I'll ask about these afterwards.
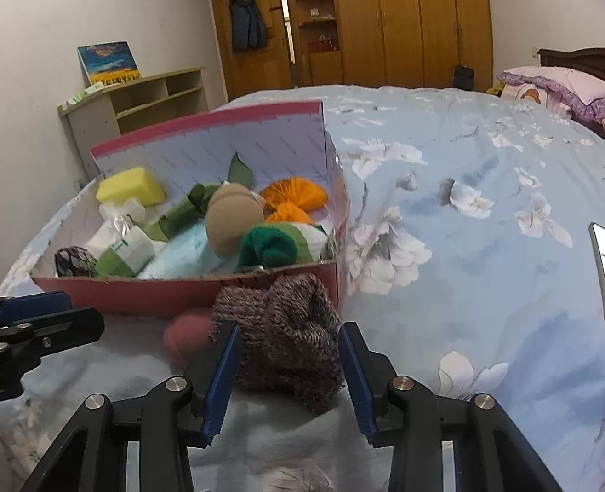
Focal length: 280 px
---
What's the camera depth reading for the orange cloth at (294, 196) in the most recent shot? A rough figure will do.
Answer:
Somewhere near 237 mm.
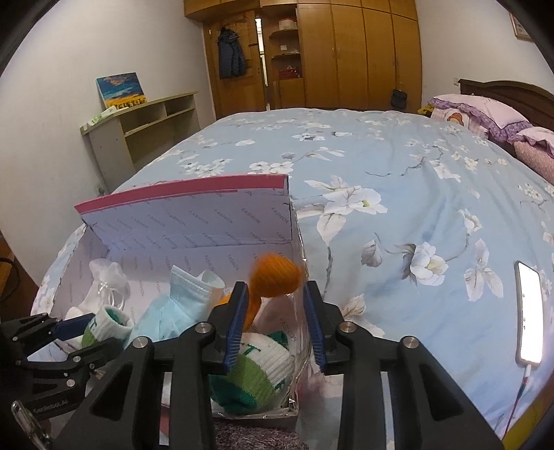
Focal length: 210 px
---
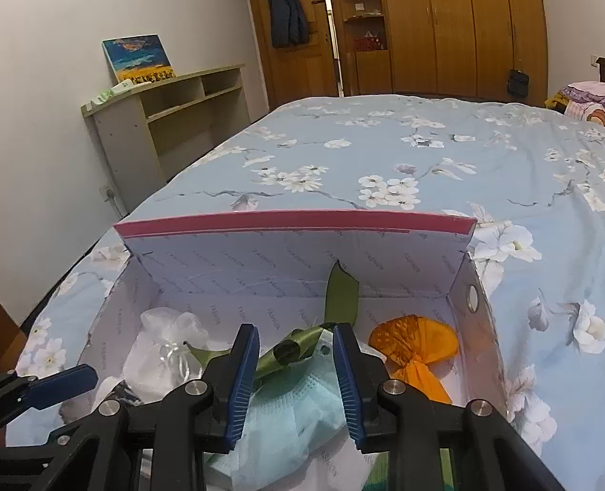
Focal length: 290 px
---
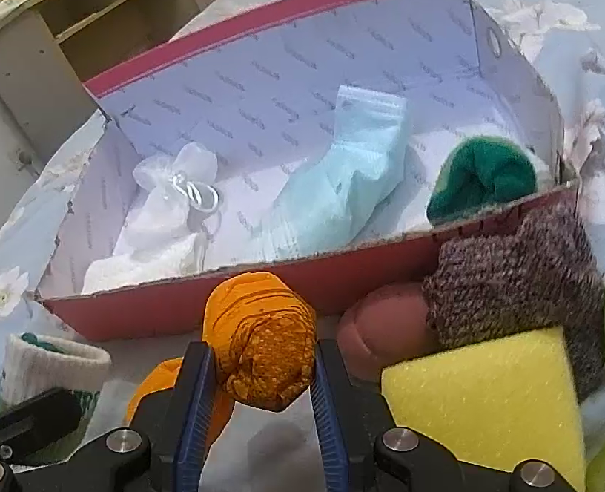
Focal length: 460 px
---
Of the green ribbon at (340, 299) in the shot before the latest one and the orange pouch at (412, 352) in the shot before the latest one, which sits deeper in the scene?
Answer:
The green ribbon is farther.
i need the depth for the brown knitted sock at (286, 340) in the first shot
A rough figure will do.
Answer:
Roughly 110 mm from the viewpoint.
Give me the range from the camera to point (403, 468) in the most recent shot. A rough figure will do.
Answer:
It's about 72 mm away.
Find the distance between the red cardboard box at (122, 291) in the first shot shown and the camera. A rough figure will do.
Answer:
It's roughly 161 mm from the lens.
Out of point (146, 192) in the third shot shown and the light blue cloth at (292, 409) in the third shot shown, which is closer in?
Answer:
The light blue cloth at (292, 409) in the third shot shown is closer.
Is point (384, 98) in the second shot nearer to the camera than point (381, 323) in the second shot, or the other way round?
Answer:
Point (381, 323) in the second shot is in front.
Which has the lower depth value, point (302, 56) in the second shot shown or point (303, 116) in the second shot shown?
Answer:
Point (303, 116) in the second shot shown is the nearer one.
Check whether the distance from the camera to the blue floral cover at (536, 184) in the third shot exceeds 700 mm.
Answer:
Nope
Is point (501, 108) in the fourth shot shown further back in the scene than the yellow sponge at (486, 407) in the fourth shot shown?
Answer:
Yep
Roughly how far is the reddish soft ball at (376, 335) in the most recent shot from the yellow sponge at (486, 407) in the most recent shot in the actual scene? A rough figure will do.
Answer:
Estimated: 55 mm.
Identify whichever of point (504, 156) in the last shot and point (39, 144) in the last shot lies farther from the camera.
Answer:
Point (39, 144) in the last shot sits farther back.
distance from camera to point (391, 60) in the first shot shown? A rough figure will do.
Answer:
It's 2254 mm away.
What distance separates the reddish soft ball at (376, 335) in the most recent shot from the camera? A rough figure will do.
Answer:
173 mm from the camera.
